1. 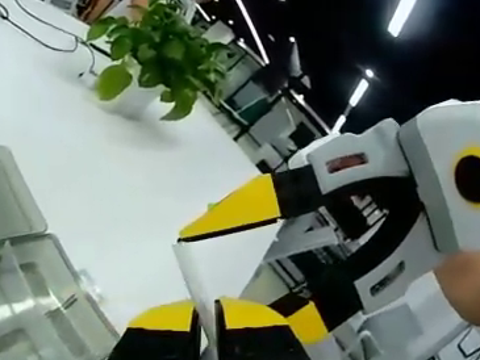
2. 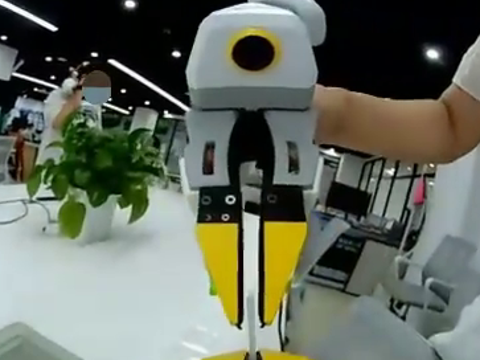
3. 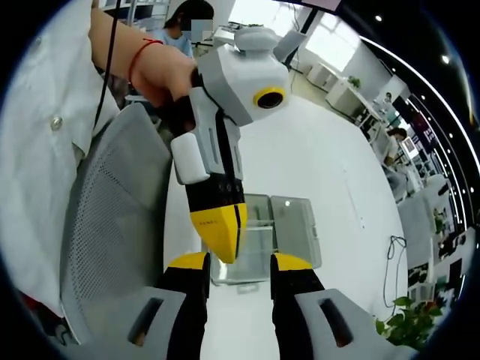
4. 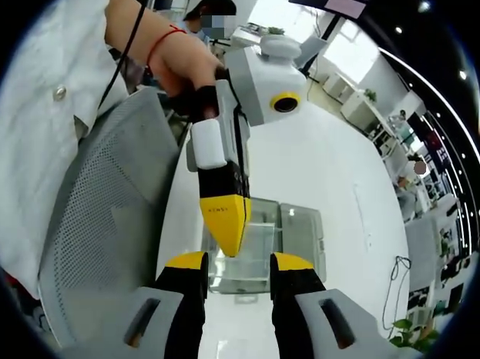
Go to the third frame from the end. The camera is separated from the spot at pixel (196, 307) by 451 millimeters.
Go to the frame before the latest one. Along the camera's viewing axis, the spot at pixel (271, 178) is 393 millimeters out.
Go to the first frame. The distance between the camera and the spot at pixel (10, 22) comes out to 411 millimeters.
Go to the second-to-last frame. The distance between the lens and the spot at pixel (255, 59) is 91 millimeters.
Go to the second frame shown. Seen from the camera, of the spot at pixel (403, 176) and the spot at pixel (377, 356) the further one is the spot at pixel (403, 176).
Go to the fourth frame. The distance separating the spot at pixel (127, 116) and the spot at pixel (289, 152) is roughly 407 millimeters.
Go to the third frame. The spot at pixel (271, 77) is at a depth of 96 millimeters.
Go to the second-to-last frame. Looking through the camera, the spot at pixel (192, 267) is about 83 millimeters away.
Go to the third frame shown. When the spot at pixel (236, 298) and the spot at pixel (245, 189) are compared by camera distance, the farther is the spot at pixel (245, 189).
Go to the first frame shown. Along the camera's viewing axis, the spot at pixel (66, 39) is 642 millimeters out.
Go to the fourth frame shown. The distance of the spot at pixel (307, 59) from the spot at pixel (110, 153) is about 879 millimeters.
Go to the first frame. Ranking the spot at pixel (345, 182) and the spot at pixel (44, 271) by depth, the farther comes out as the spot at pixel (44, 271).
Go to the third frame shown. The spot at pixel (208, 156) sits 99 millimeters from the camera.
